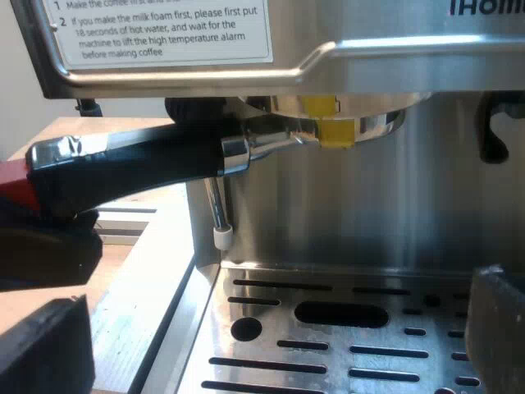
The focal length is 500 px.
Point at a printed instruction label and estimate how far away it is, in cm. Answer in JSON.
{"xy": [101, 33], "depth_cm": 15.7}
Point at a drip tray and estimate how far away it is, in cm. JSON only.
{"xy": [281, 332], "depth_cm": 29.9}
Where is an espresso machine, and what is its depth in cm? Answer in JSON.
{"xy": [345, 141], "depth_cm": 22.0}
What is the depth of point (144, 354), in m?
0.300
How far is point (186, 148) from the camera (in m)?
0.208
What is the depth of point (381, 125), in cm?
21.8
